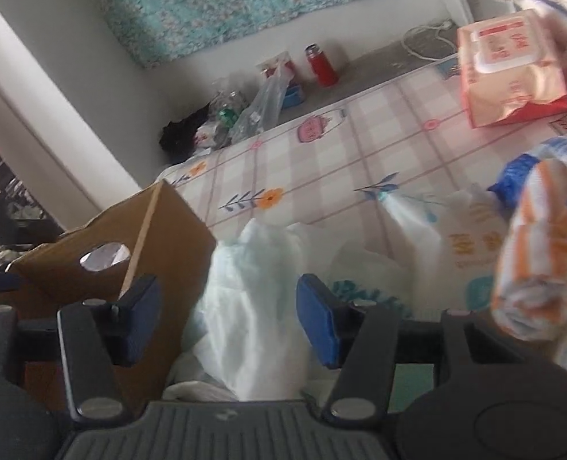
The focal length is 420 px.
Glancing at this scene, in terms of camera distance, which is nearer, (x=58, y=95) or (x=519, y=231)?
(x=519, y=231)

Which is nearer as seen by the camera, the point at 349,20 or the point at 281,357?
the point at 281,357

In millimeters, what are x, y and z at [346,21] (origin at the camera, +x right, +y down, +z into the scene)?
(305, -921, 1750)

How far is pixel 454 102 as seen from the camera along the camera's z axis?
0.497 metres

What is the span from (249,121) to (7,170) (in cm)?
111.9

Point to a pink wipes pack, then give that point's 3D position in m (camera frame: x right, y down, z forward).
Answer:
(513, 69), at (0.250, -0.160, 0.383)

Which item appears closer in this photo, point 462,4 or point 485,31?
point 485,31

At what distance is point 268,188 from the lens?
584mm

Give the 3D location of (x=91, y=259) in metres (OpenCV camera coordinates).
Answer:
(-0.257, 0.044, 0.539)

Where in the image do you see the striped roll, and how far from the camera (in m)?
(536, 258), 0.194 m

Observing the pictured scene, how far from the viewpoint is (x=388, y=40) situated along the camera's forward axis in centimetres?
179.3

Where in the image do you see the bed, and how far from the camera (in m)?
(364,154), 0.524 m

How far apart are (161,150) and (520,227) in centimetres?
188.3

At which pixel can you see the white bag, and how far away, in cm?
(261,292), 28.1 cm

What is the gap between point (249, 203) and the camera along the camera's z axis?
1.917 feet

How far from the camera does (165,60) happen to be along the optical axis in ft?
6.156

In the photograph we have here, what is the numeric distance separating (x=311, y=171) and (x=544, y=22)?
14.80 inches

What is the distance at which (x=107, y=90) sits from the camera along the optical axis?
168.1 cm

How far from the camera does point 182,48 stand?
6.010 feet

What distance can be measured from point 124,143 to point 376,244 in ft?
5.137

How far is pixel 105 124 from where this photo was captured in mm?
1632
